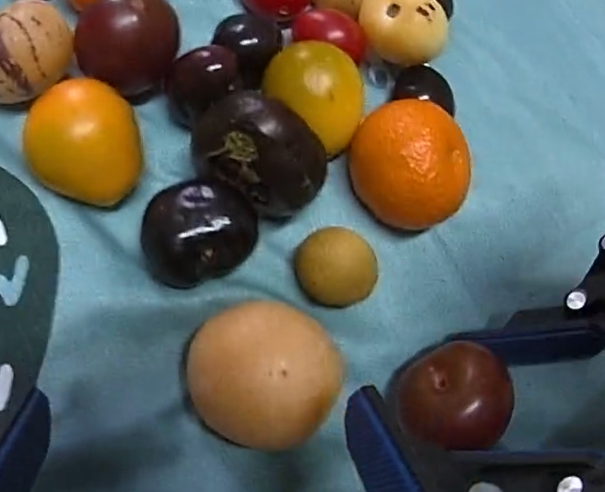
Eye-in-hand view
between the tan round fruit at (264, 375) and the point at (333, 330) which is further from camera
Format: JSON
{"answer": "point at (333, 330)"}
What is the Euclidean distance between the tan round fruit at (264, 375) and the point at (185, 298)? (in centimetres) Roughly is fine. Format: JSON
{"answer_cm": 4}
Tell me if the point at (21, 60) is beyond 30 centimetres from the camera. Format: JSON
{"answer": false}
